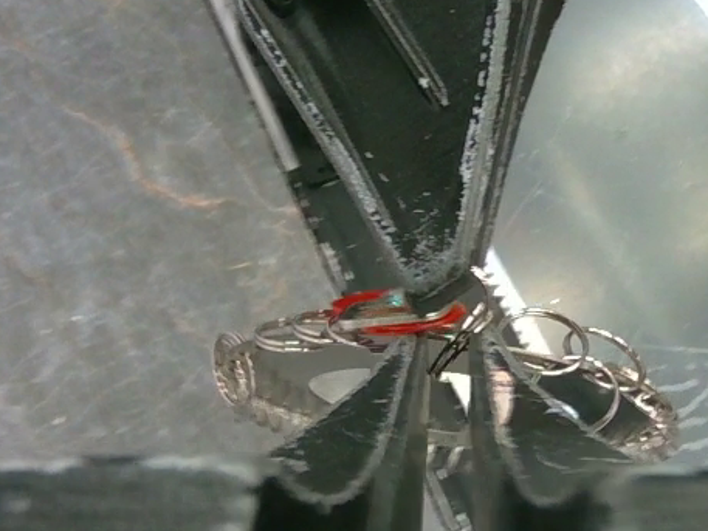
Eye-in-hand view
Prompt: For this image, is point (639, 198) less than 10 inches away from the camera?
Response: nope

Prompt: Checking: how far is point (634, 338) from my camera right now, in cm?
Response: 51.8 centimetres

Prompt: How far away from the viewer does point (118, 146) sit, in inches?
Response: 24.7 inches

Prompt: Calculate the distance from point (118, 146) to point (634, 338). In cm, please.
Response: 47.6 centimetres

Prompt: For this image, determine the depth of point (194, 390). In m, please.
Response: 0.533 metres

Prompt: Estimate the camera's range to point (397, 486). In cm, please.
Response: 7.3 centimetres

